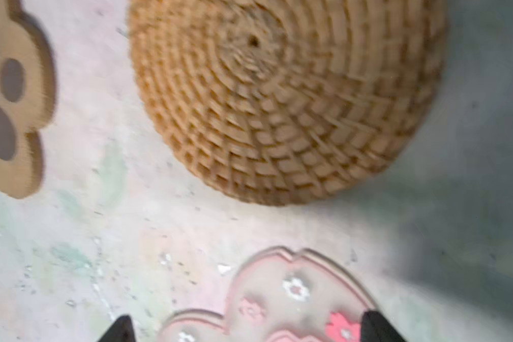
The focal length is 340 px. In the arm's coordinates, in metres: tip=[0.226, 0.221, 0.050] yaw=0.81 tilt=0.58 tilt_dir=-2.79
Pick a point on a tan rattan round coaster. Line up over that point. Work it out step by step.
Tan rattan round coaster: at (288, 11)
Spot straight below the gripper: (291, 261)
Error right in the picture ≈ 0.000 m
Error up in the picture ≈ 0.080 m
Picture right, in the arm's axes = (cos(yaw), sin(yaw)) = (cos(0.81), sin(0.81)) = (0.689, 0.724)
Picture up, in the arm's axes = (-sin(yaw), cos(yaw)) = (-0.724, 0.689)
Move = error right · picture right + error up · picture up = 0.000 · (0.689, 0.724) + 0.080 · (-0.724, 0.689) = (-0.058, 0.055) m
Target = tip + move = (0.226, 0.221) + (-0.058, 0.055) = (0.168, 0.276) m
Distance to move = √((-0.058)² + 0.055²) = 0.080 m
Already lined up (within 0.02 m)? 0.080 ≥ 0.02, so no
